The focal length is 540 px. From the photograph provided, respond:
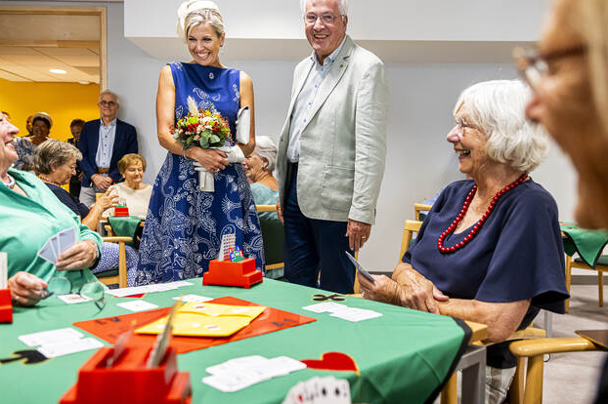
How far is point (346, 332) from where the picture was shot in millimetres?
1222

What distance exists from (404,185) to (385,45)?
169cm

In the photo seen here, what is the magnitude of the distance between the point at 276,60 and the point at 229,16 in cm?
100

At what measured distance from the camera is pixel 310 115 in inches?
106

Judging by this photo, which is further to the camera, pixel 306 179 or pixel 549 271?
pixel 306 179

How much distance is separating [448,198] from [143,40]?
172 inches

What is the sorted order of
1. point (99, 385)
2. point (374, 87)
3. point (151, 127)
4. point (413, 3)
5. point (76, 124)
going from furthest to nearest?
point (76, 124), point (151, 127), point (413, 3), point (374, 87), point (99, 385)

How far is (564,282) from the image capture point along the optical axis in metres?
1.53

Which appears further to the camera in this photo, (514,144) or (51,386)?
(514,144)

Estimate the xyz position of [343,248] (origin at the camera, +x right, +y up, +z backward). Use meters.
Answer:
(0.20, -0.23, -2.65)

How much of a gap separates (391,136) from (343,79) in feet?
12.2

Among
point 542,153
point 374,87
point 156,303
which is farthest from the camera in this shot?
point 374,87

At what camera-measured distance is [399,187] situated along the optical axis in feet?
20.6

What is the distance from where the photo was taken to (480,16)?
519 centimetres

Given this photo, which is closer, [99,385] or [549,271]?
[99,385]

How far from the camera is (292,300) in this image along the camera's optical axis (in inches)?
59.9

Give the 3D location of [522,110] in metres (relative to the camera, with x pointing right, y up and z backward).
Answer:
(0.71, 0.30, -1.74)

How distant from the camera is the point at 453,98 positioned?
6216 millimetres

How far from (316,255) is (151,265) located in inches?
32.2

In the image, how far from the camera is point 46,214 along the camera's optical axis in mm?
1805

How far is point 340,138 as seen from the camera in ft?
8.66

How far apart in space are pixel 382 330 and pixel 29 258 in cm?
114

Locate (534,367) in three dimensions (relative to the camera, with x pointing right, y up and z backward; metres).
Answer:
(0.61, -0.44, -1.41)
